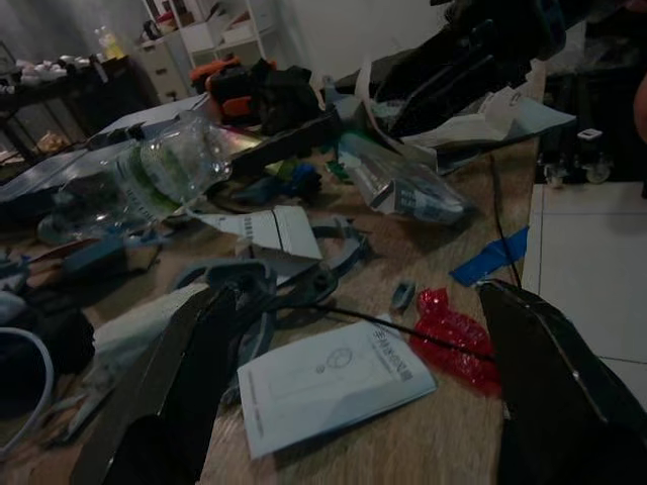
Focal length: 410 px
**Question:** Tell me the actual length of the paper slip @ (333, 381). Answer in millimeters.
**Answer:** 88

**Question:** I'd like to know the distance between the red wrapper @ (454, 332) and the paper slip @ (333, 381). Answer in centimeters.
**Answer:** 6.6

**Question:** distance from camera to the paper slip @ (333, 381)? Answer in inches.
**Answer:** 7.8

